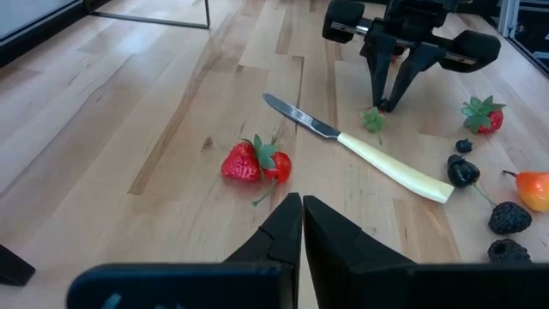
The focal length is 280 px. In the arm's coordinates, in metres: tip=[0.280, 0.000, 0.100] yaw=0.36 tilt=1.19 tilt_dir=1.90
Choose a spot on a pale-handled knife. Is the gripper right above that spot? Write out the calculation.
Pale-handled knife: at (427, 187)
Where the gripper would land: (280, 302)
Offset right in the picture: about 0.124 m
Offset up in the picture: about 0.088 m
Picture right, in the arm's axes = (cos(yaw), sin(yaw)) = (cos(0.36), sin(0.36)) = (0.936, 0.352)
Picture up, in the arm's axes = (-sin(yaw), cos(yaw)) = (-0.352, 0.936)
Move = offset right * picture right + offset up * picture up = 0.124 * (0.936, 0.352) + 0.088 * (-0.352, 0.936) = (0.085, 0.126) m
New position = tip + move = (0.280, 0.000) + (0.085, 0.126) = (0.365, 0.126) m
Length of the move = sqrt(0.085^2 + 0.126^2) = 0.152 m
Lined up (within 0.02 m)? 0.152 >= 0.02, so no
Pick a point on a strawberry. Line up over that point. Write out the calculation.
Strawberry: at (483, 112)
Where the gripper would land: (280, 302)
Offset right in the picture: about 0.217 m
Offset up in the picture: about 0.184 m
Picture right, in the arm's axes = (cos(yaw), sin(yaw)) = (cos(0.36), sin(0.36)) = (0.936, 0.352)
Picture up, in the arm's axes = (-sin(yaw), cos(yaw)) = (-0.352, 0.936)
Move = offset right * picture right + offset up * picture up = 0.217 * (0.936, 0.352) + 0.184 * (-0.352, 0.936) = (0.138, 0.249) m
New position = tip + move = (0.280, 0.000) + (0.138, 0.249) = (0.418, 0.249) m
Length of the move = sqrt(0.138^2 + 0.249^2) = 0.285 m
Lined up before moving (within 0.02 m)? 0.285 >= 0.02, so no
